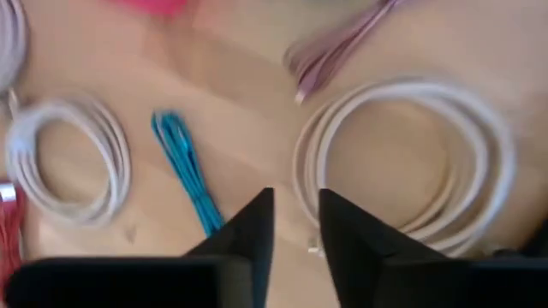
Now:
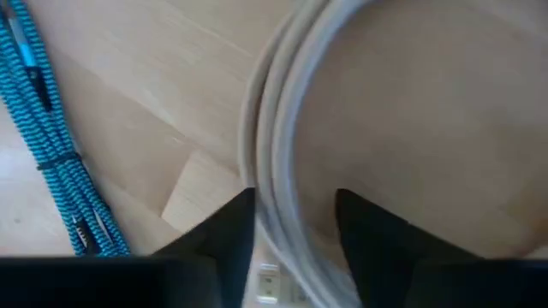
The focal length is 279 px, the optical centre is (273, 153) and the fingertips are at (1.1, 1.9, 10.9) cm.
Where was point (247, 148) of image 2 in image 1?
[298, 172]
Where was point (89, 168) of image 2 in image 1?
[213, 200]
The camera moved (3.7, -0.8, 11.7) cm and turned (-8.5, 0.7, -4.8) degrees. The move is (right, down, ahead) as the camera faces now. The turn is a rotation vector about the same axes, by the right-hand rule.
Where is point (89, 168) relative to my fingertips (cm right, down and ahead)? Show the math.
Same point in image 1: (213, 200)
Lens distortion: small
With the camera's turn undone = (213, 200) rotated by (8.5, -0.7, 4.8) degrees = (208, 153)
Parallax in x = 208 − 89 = 119 px
Pixels from centre = 208 − 273 = -65 px
Depth = (focal length × move right − pixels from centre × move ahead) / parallax = (279 × 3.7 − (-65) × 11.7) / 119 = (1032.3 − (-760.5)) / 119 = 1792.8 / 119 = 15.1 cm
Right of the camera = (x − centre x) × depth / focal length = (89 − 273) × 15.1 / 279 = -10.0 cm
Down from the camera = (y − centre y) × depth / focal length = (168 − 153) × 15.1 / 279 = 0.8 cm
Offset = (right, down, depth) − fingertips = (-10.0, 0.8, 15.1) − (1.1, 1.9, 10.9) = (-11.1, -1.1, 4.2) cm
Between the fingers? no
